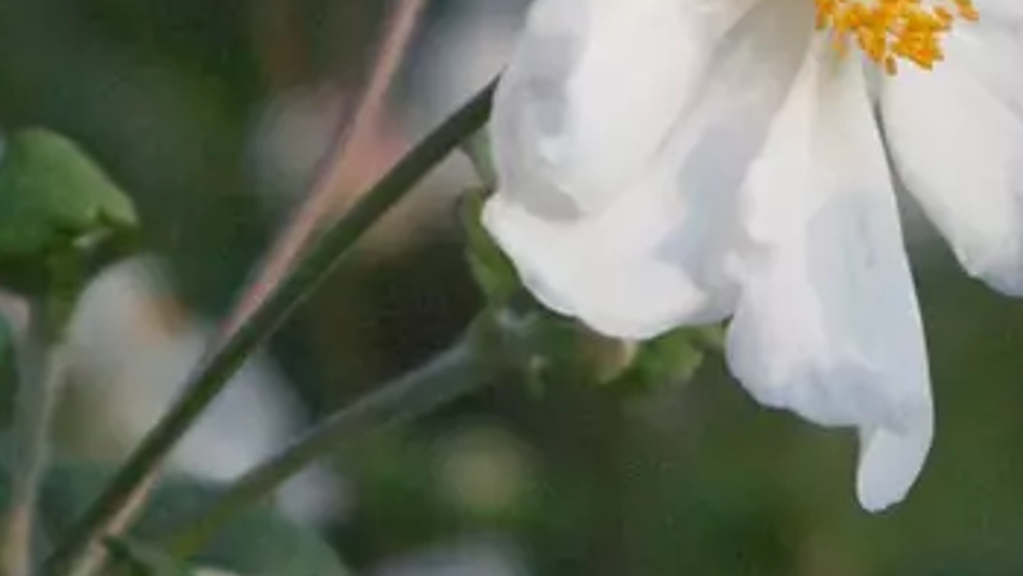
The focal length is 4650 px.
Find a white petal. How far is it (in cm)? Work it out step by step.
Pixel: (834, 282)
Edge pixels: (805, 65), (869, 504)
Size in the image = √((869 - 805)² + (504 - 65)²) = 444 px
Real size ≈ 2.8 cm
Distance from the camera = focal length × real size / size in the image = 4650 × 2.8 / 444 = 29.3 cm
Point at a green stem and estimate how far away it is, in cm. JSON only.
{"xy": [238, 355], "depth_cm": 27.4}
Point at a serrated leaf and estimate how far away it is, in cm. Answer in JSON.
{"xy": [36, 217], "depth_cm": 28.6}
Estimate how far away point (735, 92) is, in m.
0.298
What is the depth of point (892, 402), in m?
0.285
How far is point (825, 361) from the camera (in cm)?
28.3
